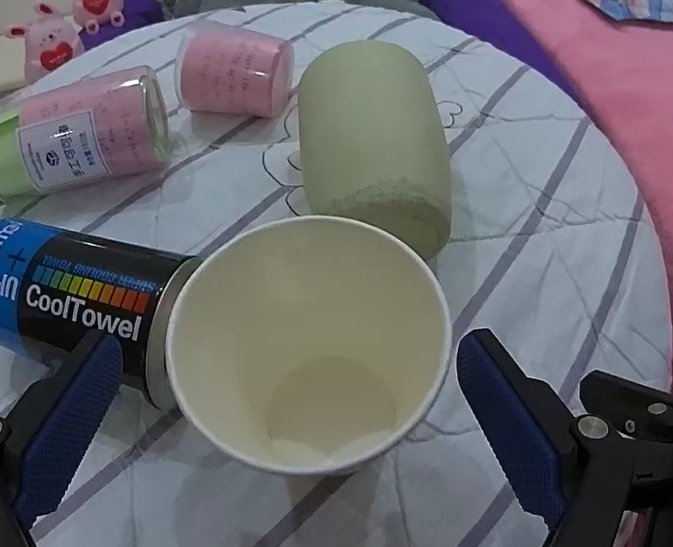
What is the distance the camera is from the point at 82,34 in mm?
710

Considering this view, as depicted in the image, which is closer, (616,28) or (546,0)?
(616,28)

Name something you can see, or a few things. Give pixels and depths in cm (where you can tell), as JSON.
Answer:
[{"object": "CoolTowel can", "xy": [63, 290], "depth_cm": 14.7}, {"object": "glass jar", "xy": [69, 137]}, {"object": "striped quilt", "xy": [551, 254], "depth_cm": 22.1}, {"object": "white paper cup", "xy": [307, 346], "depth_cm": 15.5}, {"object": "pink roll", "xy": [235, 71], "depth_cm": 25.9}, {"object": "green cup", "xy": [369, 137], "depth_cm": 18.7}]

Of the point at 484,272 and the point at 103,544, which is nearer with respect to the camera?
the point at 103,544

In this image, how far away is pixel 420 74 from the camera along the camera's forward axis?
0.22 m

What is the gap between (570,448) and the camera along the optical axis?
0.07 m

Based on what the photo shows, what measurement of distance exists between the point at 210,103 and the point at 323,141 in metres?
0.12

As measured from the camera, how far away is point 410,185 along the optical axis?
0.18m

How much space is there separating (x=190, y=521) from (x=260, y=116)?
0.828ft

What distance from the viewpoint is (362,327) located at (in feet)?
0.48

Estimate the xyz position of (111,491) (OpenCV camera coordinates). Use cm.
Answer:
(-9.0, 9.6, 15.8)

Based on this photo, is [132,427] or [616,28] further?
[616,28]

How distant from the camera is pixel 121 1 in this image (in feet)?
2.40

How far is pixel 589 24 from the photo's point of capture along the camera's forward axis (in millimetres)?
679

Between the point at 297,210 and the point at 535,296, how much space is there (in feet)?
0.44

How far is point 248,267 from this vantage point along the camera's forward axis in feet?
0.43

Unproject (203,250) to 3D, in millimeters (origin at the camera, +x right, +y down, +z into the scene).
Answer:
(-70, -12, 233)

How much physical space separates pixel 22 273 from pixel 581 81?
0.75m
